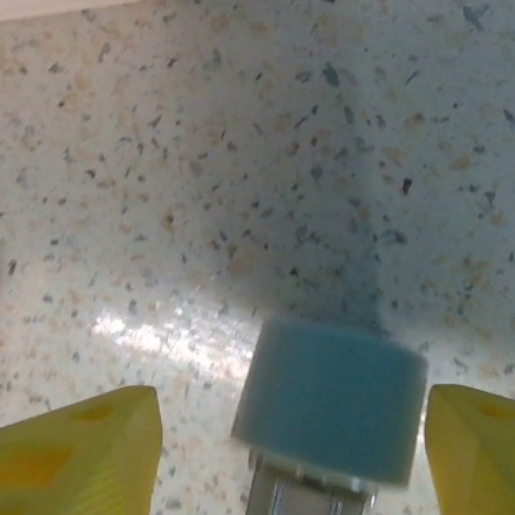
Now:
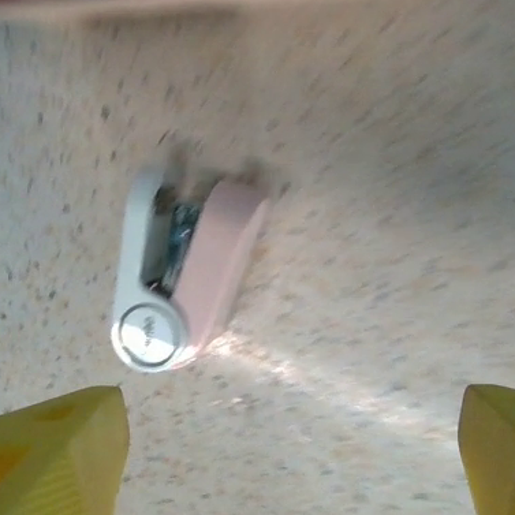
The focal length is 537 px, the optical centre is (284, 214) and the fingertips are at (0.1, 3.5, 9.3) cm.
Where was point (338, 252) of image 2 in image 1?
[84, 344]
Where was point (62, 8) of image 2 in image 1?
out of view
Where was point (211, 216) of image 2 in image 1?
out of view
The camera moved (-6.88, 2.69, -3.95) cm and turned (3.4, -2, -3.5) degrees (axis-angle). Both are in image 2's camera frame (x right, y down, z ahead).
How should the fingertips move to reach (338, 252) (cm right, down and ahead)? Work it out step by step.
Match in image 1: (84, 344)
Lens distortion: small
Corrected for the turn = (84, 344) rotated by (-3.4, 2, 3.5) degrees = (94, 364)
Shift in x = 94 − 338 = -244 px
Pixels from centre = 94 − 284 = -190 px
Depth = (focal length × move right − pixels from centre × move ahead) / shift = (537 × (-6.88) − (-190) × (-3.95)) / (-244) = (-3694.56 − 750.5) / (-244) = -4445.06 / (-244) = 18.2 cm
Right of the camera = (x − centre x) × depth / focal length = (338 − 284) × 18.2 / 537 = 1.8 cm
Down from the camera = (y − centre y) × depth / focal length = (252 − 214) × 18.2 / 537 = 1.3 cm
From the fingertips = (right, down, depth) − fingertips = (1.8, 1.3, 18.2) − (0.1, 3.5, 9.3) = (1.7, -2.2, 8.9) cm
Between the fingers? no
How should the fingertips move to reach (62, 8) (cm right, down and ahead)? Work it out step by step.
Match in image 1: out of view, so can't triangulate
Estimated depth ≈ 16.2 cm
Right of the camera = (x − centre x) × depth / focal length = (62 − 284) × 16.2 / 537 = -6.7 cm
Down from the camera = (y − centre y) × depth / focal length = (8 − 214) × 16.2 / 537 = -6.2 cm
From the fingertips = (right, down, depth) − fingertips = (-6.7, -6.2, 16.2) − (0.1, 3.5, 9.3) = (-6.8, -9.7, 6.9) cm
Between the fingers? no
